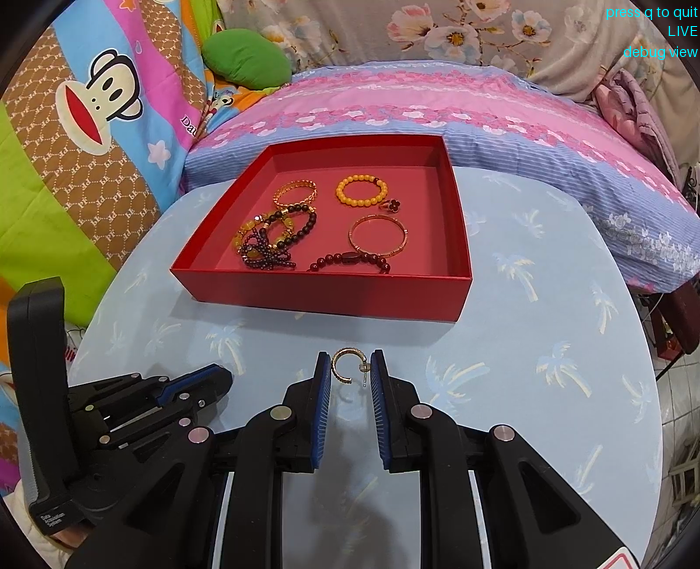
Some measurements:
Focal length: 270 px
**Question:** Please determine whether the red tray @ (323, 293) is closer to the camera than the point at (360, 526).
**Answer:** Nope

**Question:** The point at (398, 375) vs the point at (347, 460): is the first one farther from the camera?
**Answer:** Yep

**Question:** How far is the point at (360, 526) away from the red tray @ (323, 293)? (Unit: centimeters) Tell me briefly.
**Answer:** My estimate is 15.7 cm.

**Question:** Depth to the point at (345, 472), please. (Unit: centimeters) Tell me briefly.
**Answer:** I'd estimate 14.0 cm.

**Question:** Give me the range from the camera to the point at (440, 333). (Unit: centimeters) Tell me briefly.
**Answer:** 18.7 cm from the camera.

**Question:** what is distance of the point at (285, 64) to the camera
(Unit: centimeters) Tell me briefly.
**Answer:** Roughly 68.7 cm from the viewpoint.

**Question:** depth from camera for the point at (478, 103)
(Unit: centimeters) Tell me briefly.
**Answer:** About 43.6 cm.

